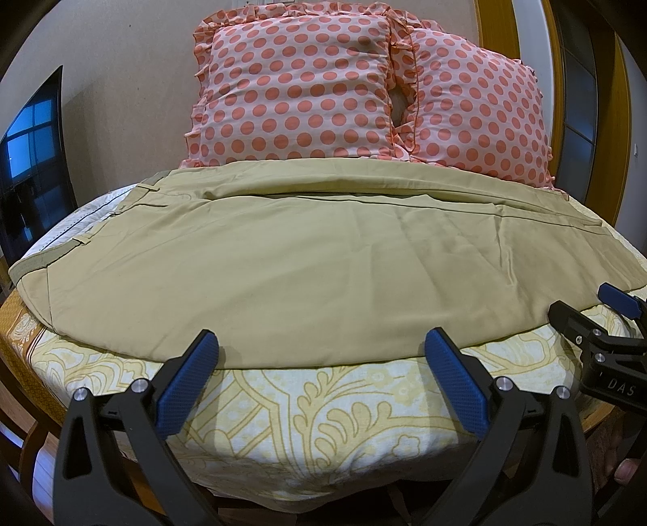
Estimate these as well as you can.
Find the distance between the tan pants at (283, 263) and the camera.
167 millimeters
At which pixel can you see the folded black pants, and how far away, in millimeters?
This photo doesn't show any folded black pants.
